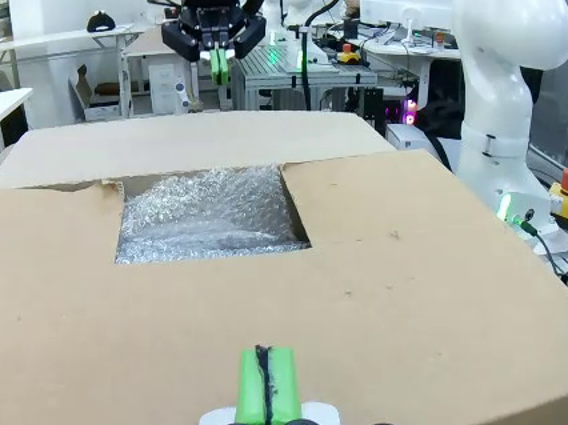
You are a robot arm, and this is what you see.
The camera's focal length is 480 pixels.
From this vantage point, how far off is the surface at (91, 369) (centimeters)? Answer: I'd estimate 16.6 centimeters.
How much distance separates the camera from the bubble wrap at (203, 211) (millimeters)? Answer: 301 millimeters, roughly.
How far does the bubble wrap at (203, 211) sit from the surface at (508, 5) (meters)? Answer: Close to 0.520 meters.
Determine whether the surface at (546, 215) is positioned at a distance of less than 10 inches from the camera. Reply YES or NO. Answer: NO
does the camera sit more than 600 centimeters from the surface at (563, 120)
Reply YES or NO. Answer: NO
